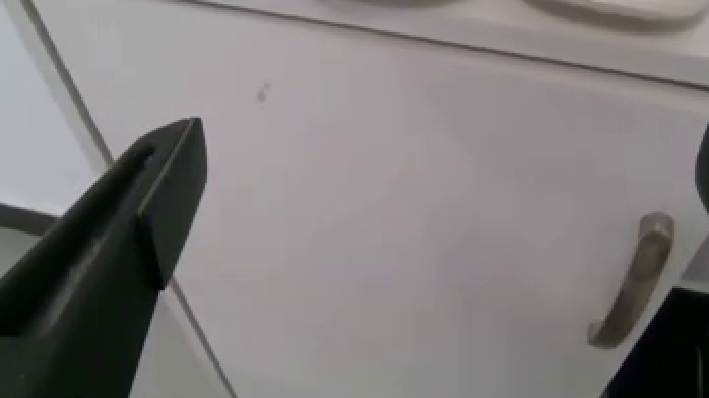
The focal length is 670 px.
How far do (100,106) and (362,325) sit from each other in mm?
217

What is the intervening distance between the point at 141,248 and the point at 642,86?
0.20m

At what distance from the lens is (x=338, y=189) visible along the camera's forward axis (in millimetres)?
331

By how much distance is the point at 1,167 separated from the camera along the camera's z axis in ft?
3.45

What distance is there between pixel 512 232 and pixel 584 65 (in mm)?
104

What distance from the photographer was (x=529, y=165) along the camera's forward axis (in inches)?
11.15

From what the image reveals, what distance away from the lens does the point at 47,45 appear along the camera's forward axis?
0.986 feet

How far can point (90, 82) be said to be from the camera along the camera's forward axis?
31.3 centimetres

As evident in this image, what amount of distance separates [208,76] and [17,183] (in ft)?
3.00

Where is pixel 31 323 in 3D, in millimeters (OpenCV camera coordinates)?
(-41, 16, 90)

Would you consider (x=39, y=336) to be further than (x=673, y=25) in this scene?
No

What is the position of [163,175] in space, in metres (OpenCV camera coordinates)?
(-0.032, -0.004, 0.115)

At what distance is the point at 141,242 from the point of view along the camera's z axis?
10.8cm

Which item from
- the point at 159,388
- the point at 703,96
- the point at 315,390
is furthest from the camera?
the point at 159,388

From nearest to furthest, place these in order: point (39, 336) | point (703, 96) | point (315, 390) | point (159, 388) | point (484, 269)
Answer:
point (39, 336), point (703, 96), point (484, 269), point (315, 390), point (159, 388)

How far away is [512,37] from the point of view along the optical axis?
0.24 meters

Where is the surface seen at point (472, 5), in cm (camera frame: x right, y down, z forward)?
(4.4, -7.2, 24.0)

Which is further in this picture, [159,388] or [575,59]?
[159,388]

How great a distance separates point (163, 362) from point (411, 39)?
3.051 feet

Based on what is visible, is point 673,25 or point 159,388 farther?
point 159,388

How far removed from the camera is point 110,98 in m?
0.32

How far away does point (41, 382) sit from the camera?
3.04 inches

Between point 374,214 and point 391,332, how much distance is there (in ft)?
0.43
